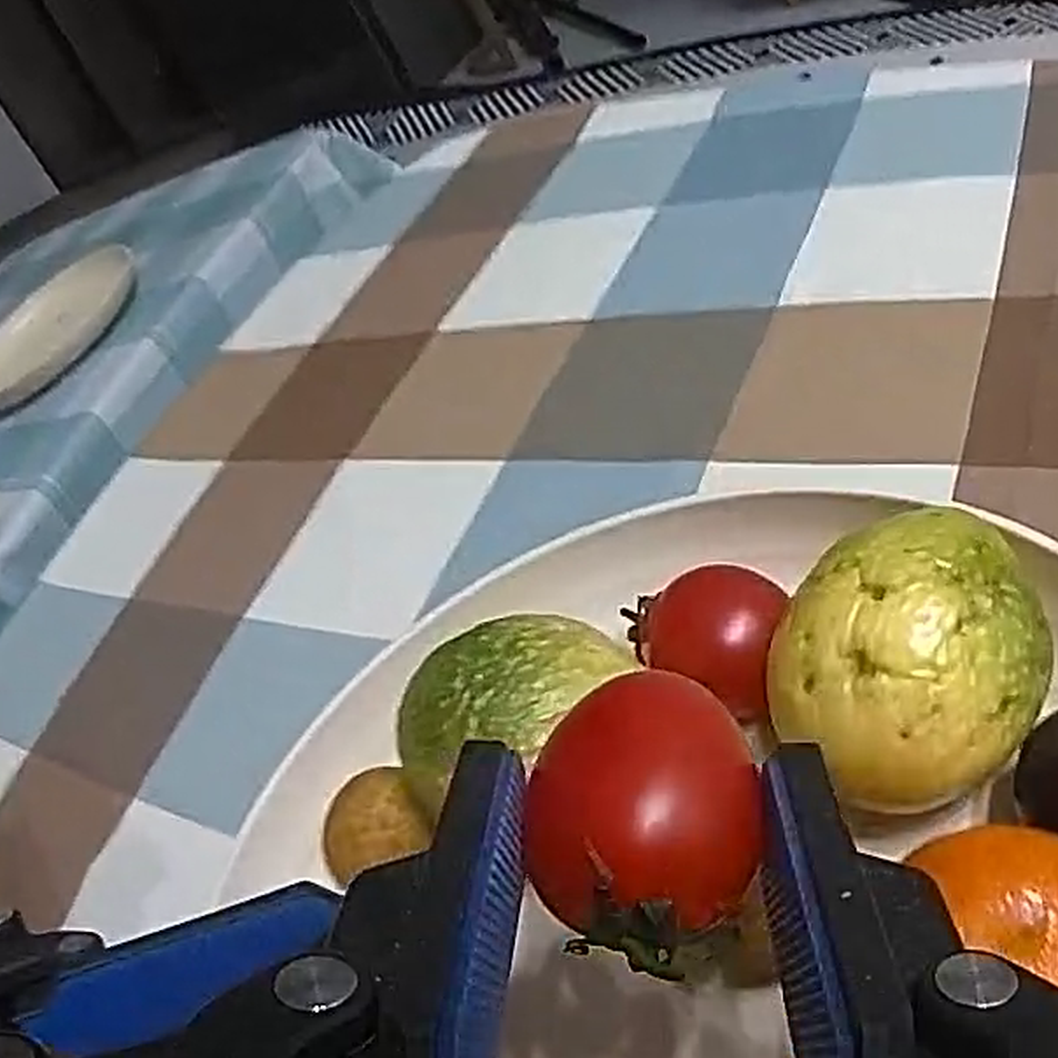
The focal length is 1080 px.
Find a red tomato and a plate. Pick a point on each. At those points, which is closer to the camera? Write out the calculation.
Red tomato: pixel (640, 789), depth ≈ 11.5 cm
Plate: pixel (65, 314), depth ≈ 80.5 cm
Compare the depths: 11.5 < 80.5
Closer: red tomato
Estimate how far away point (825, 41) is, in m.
1.531
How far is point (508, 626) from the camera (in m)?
0.193
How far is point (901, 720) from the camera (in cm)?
15.9
